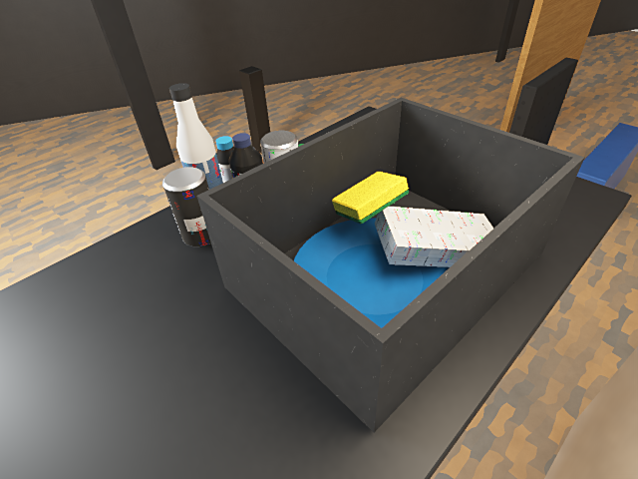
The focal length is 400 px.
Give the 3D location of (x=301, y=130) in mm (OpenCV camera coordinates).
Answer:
(-111, -693, 2538)

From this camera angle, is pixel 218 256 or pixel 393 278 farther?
pixel 393 278

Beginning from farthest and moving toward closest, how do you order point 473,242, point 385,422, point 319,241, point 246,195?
1. point 319,241
2. point 473,242
3. point 246,195
4. point 385,422

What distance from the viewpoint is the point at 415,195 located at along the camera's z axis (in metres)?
0.757

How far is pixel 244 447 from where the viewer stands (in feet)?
1.422

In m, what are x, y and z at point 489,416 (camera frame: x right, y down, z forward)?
(0.488, 0.505, 1.141)

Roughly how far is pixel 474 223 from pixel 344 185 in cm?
21.6

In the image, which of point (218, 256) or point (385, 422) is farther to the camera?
point (218, 256)

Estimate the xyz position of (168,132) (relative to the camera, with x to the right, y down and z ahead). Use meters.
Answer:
(-0.979, -0.699, 2.608)

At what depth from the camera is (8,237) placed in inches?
73.48

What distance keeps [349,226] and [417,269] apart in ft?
0.452

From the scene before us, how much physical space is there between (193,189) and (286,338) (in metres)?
0.271

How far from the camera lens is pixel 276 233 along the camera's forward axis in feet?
2.022

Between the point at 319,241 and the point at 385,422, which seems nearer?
the point at 385,422

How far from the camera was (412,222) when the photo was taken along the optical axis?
1.928 ft

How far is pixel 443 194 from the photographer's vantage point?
2.332 ft

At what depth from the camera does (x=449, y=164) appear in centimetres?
67.0

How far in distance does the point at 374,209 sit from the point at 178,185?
11.67 inches

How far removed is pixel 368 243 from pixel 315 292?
296 millimetres

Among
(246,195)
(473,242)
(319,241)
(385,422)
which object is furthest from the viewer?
(319,241)

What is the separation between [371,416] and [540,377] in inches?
41.03

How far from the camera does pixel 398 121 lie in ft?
2.295

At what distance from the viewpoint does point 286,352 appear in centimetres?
51.9
